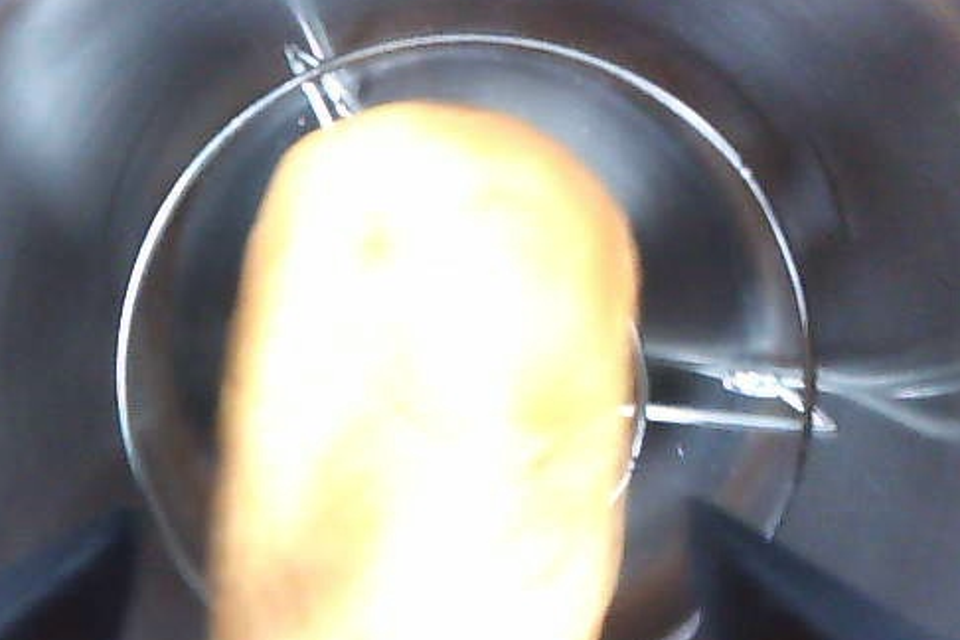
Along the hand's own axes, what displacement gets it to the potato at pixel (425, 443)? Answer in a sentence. Expressed in the hand's own frame, the displacement to the potato at pixel (425, 443) is 0.0 inches to the right, 1.0 inches up and 0.7 inches back.
